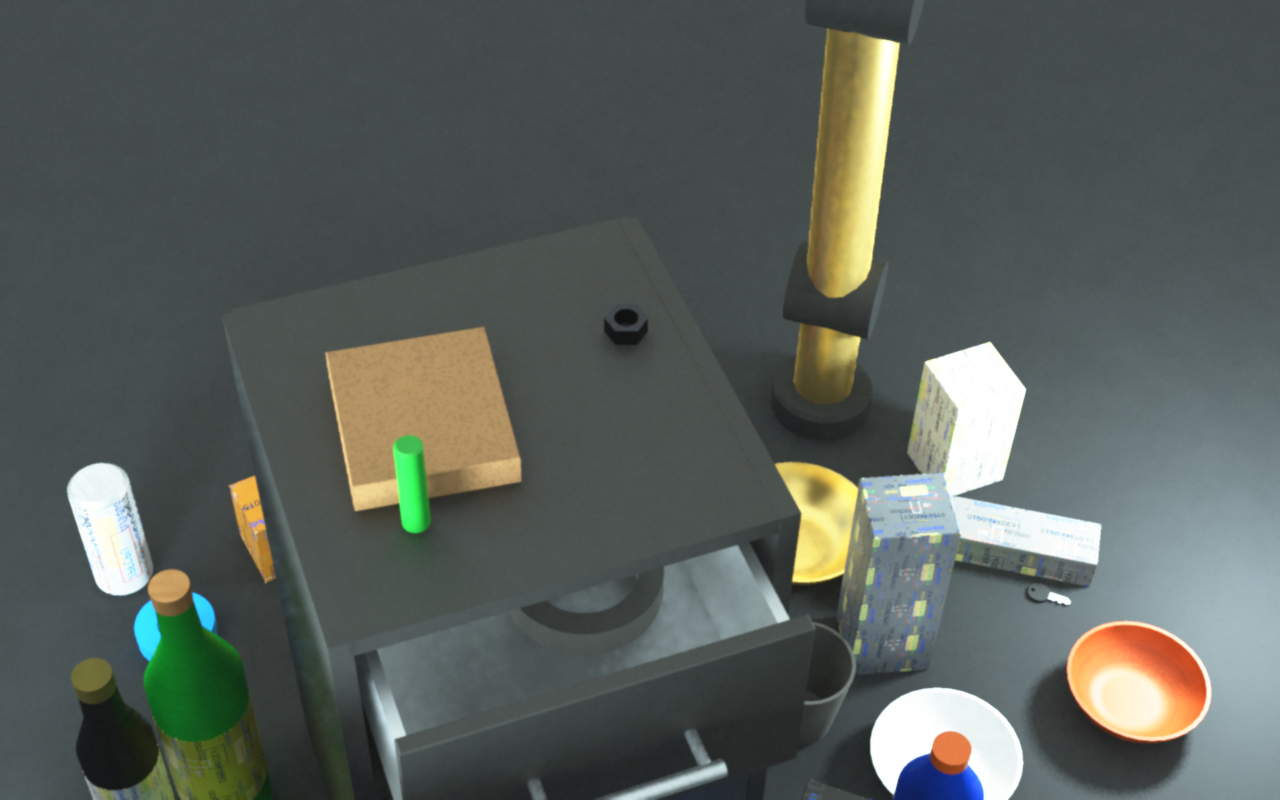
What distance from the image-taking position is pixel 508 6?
235.1 centimetres

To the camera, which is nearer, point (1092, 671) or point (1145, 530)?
point (1092, 671)

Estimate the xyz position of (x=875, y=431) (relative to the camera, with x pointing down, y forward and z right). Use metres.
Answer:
(0.032, 1.874, 0.239)

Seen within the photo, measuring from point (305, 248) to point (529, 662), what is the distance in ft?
2.956

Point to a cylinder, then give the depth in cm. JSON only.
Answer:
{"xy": [412, 483], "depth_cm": 109.4}

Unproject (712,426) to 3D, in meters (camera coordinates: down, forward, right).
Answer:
(0.017, 1.195, 0.047)

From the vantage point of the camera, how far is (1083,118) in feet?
7.291

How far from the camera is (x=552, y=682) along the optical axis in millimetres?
1251

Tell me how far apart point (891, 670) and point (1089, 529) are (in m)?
0.243

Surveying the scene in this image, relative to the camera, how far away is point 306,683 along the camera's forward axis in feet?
4.668

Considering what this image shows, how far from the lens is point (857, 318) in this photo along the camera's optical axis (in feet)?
5.706

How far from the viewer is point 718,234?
2069 mm

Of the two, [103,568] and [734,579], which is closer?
[734,579]

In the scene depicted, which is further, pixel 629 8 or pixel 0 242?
pixel 629 8

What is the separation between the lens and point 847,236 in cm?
166.6

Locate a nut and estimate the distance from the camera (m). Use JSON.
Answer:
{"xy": [626, 332], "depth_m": 1.233}

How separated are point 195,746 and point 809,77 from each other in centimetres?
119.4

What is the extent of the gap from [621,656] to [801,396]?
0.642 m

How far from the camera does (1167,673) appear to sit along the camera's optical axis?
1.669m
